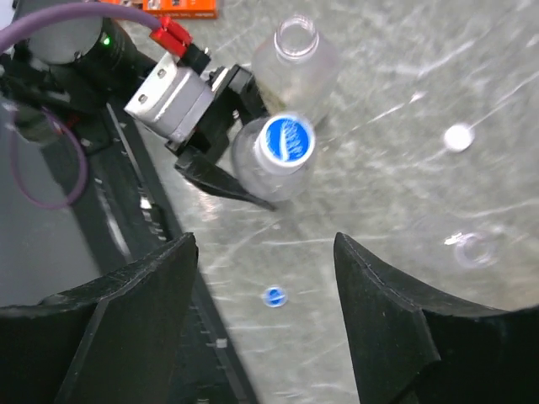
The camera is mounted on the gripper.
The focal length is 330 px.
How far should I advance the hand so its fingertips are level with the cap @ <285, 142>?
The cap @ <285, 142>: 2.3 inches.

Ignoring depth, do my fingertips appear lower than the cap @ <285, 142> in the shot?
Yes.

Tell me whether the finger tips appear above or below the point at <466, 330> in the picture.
The finger tips appear above the point at <466, 330> in the picture.

